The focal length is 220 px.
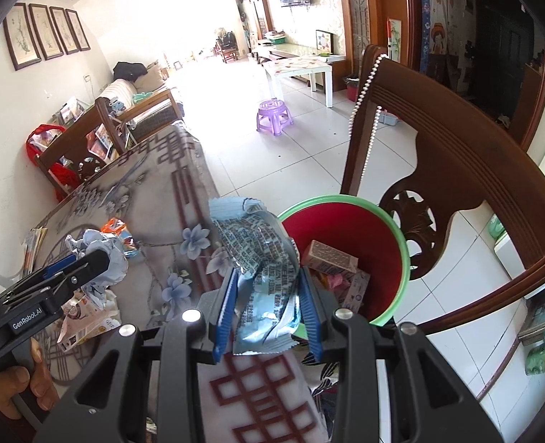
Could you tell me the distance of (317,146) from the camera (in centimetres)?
157.4

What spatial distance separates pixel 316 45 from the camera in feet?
7.00

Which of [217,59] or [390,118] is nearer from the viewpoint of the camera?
[390,118]

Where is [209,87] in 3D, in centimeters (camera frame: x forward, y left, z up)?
(285.1, 96.5, 206.0)

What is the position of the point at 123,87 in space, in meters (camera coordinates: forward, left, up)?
(1.802, 1.754, 1.579)

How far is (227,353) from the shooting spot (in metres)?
0.23

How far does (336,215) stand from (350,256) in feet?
0.33

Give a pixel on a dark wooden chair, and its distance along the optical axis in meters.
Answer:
[448, 143], 0.207 meters

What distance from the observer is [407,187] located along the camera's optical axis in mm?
311

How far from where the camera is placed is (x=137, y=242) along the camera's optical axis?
14.29 inches

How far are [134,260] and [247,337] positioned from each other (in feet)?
1.11

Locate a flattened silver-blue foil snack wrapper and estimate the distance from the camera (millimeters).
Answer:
(263, 265), 111 millimeters

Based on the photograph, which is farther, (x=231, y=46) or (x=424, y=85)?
(x=231, y=46)

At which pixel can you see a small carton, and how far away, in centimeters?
[328,256], 42.6 centimeters

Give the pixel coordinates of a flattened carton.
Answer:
[87,319]

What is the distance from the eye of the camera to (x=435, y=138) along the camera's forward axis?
0.23 metres

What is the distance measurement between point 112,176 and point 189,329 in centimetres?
67.1

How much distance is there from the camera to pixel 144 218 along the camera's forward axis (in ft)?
1.30

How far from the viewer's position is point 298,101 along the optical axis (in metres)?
2.07

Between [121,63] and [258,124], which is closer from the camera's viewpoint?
[258,124]

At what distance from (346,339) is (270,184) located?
4.555 feet
